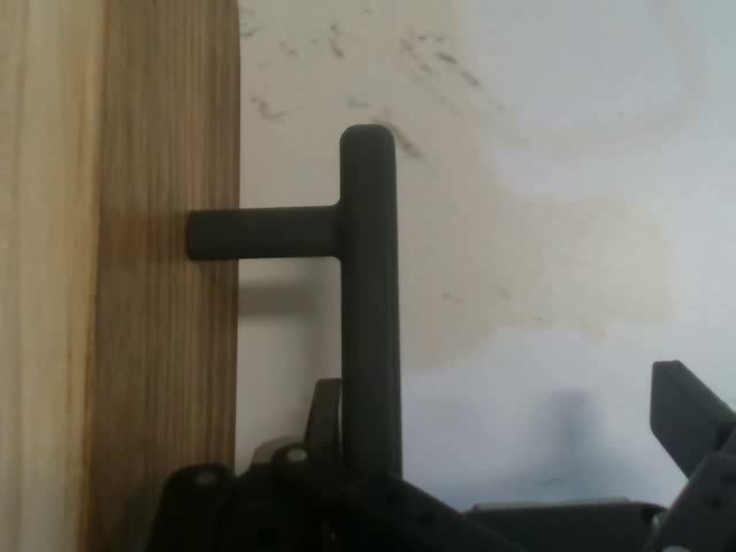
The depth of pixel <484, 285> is 24.2 cm.
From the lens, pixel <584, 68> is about 25.1 cm away.
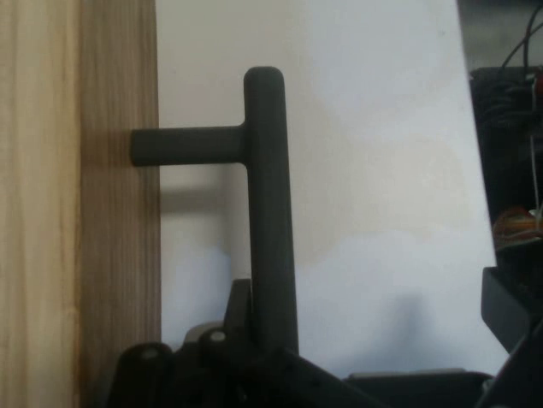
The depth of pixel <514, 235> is 55.1 cm.
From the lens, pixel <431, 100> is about 25.6 cm away.
